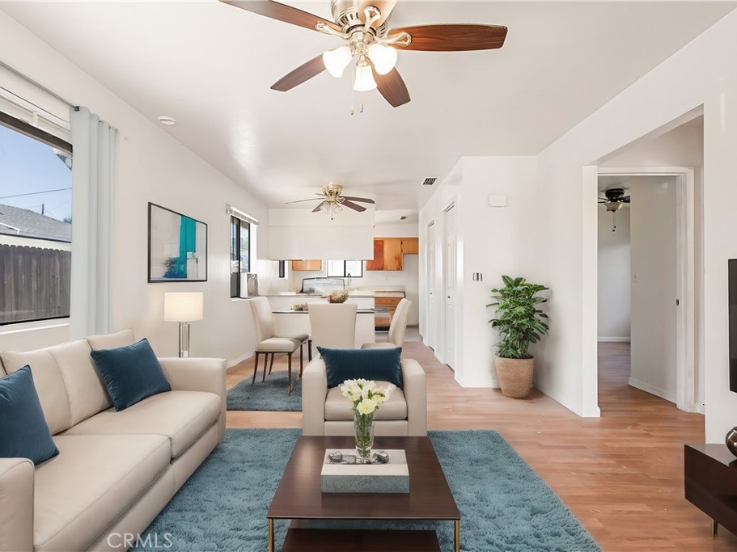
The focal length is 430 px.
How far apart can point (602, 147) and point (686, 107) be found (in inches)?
35.9

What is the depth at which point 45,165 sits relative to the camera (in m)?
2.63

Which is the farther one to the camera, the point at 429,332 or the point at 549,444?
the point at 429,332

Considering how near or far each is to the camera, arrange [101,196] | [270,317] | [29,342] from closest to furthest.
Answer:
[29,342], [101,196], [270,317]

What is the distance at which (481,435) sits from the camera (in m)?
3.32

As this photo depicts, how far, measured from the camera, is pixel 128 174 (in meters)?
3.44

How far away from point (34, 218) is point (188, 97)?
141cm

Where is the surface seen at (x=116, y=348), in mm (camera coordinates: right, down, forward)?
(-1578, 457, 2623)

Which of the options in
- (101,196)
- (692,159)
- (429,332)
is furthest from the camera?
(429,332)

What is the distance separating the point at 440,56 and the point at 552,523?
2.65 m

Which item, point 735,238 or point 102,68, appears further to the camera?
point 102,68

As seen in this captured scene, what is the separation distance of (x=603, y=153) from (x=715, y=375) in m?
1.91

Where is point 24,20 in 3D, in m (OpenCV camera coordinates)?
(-1.91, -1.42, 2.31)

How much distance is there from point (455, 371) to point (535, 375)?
0.91 meters

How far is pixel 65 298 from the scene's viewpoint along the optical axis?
9.22 feet

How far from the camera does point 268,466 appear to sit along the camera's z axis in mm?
2703

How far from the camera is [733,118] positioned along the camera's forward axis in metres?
2.27

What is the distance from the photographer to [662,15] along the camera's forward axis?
7.46 ft

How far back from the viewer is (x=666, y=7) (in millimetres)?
2205

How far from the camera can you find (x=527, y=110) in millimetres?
3540

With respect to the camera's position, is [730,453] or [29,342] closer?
[730,453]

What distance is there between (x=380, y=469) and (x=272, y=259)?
6.79 metres

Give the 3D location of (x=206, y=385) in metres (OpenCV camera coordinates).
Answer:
(-1.16, 0.79, 3.01)
